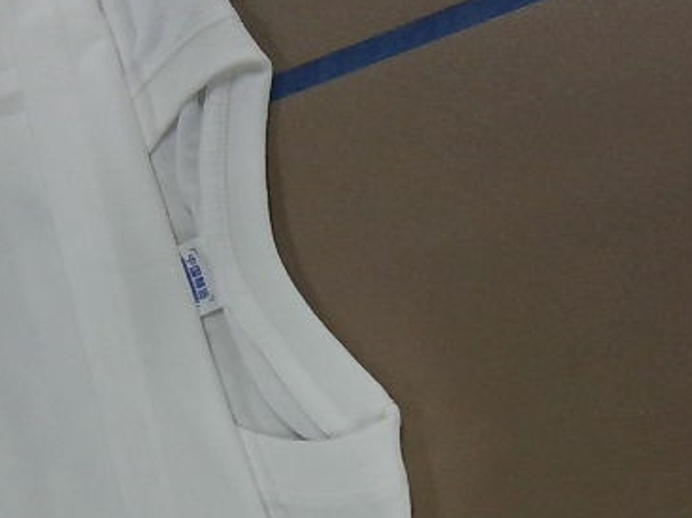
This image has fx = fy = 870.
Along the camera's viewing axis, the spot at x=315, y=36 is 0.34 m out.
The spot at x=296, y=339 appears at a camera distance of 0.33 m.
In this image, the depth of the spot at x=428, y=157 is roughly 0.32 m.
